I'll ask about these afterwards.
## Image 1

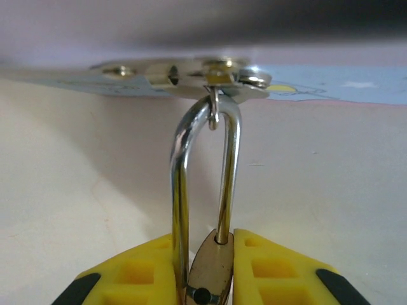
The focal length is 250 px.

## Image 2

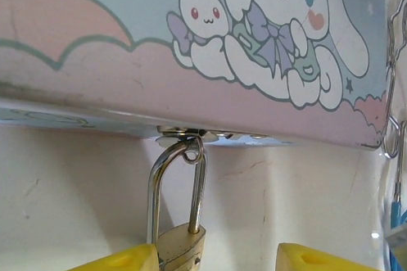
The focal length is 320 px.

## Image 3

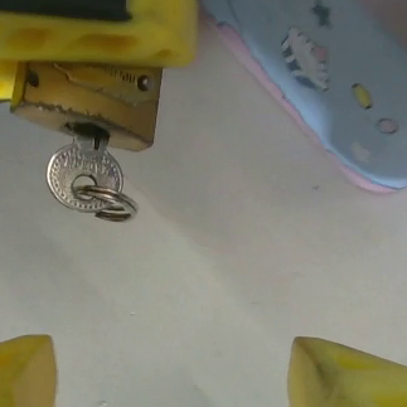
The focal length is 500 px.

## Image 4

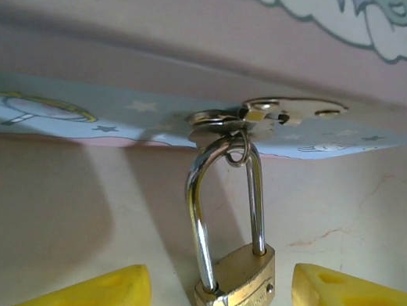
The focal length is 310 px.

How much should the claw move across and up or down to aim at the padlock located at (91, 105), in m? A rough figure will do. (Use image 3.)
0.02 left / 0.04 up

